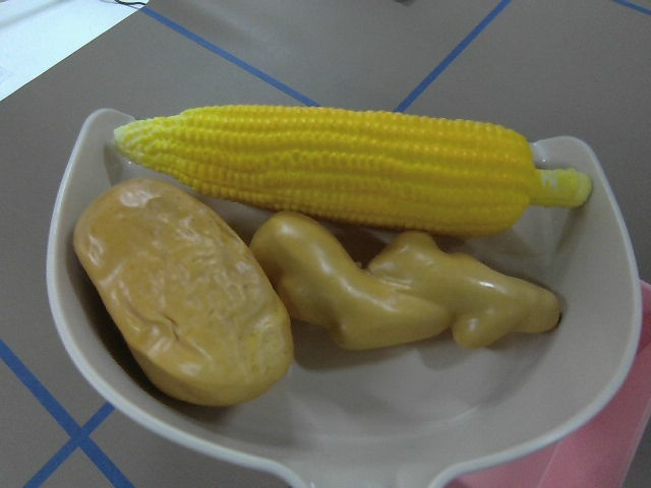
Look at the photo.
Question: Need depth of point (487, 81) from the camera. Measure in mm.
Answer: 563 millimeters

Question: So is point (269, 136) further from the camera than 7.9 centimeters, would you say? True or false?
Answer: true

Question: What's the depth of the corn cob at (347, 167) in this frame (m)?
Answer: 0.178 meters

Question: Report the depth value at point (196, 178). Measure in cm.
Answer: 18.7 centimeters

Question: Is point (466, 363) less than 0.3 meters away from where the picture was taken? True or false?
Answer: true

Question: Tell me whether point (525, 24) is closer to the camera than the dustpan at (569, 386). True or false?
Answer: false

